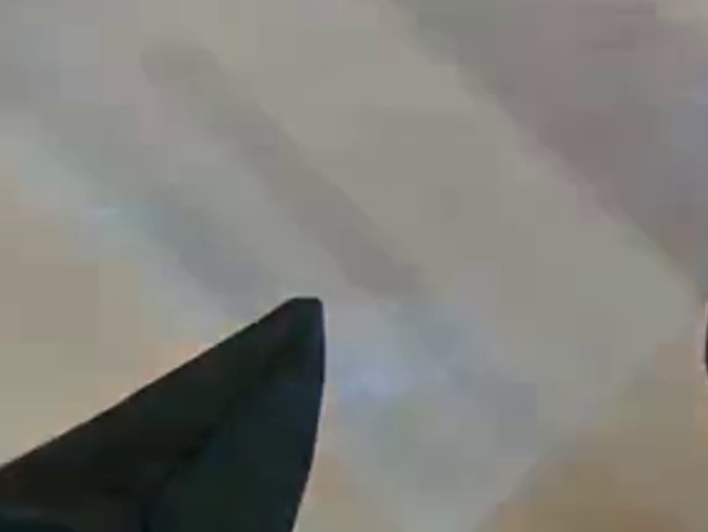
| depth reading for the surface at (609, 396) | 19.0 centimetres |
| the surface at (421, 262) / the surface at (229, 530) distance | 12.3 centimetres |
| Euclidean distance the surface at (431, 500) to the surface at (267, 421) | 14.0 centimetres |
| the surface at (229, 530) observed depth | 7.3 centimetres |
